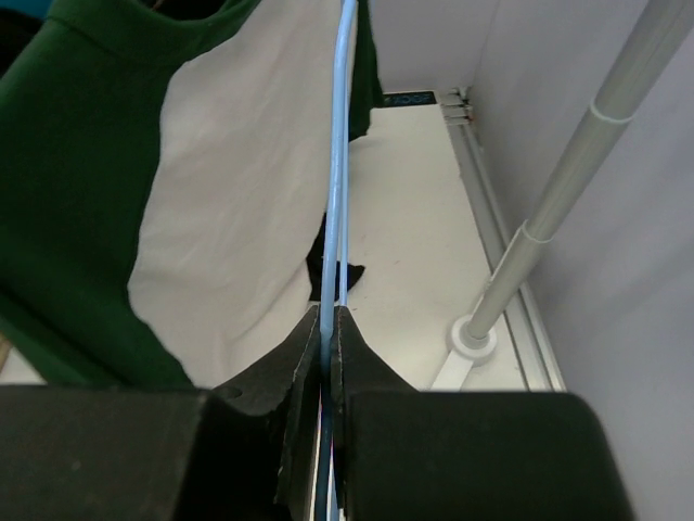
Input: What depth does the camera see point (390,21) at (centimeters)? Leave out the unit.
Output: 66
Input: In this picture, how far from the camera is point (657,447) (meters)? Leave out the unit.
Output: 0.40
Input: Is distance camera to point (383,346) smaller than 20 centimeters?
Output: no
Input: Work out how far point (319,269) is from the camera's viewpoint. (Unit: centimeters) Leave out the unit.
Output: 56
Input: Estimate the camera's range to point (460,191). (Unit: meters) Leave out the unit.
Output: 0.65
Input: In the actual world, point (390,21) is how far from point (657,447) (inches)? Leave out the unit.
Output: 26
